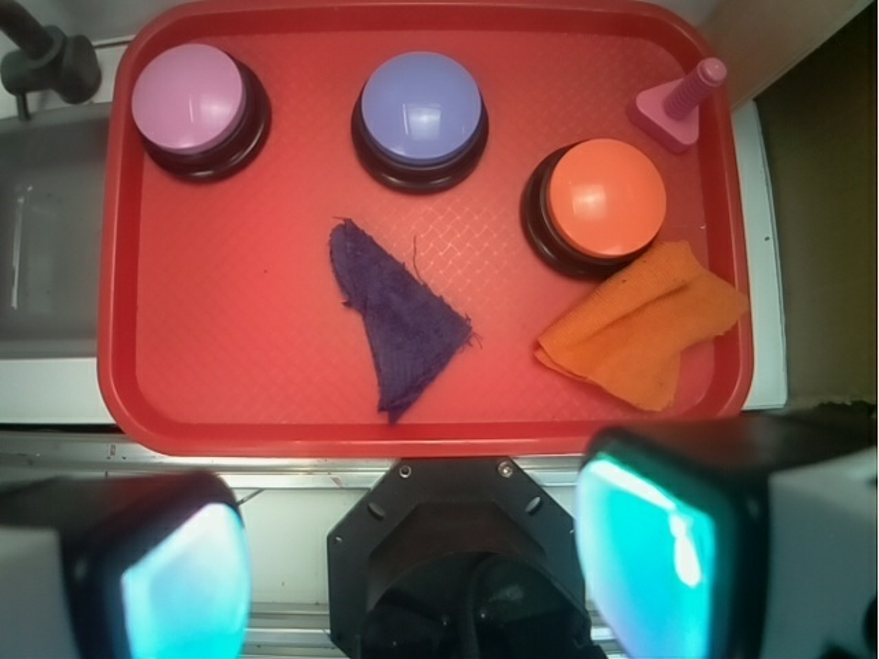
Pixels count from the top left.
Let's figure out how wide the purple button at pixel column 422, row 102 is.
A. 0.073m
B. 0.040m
A

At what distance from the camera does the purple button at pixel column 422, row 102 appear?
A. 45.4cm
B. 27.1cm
B

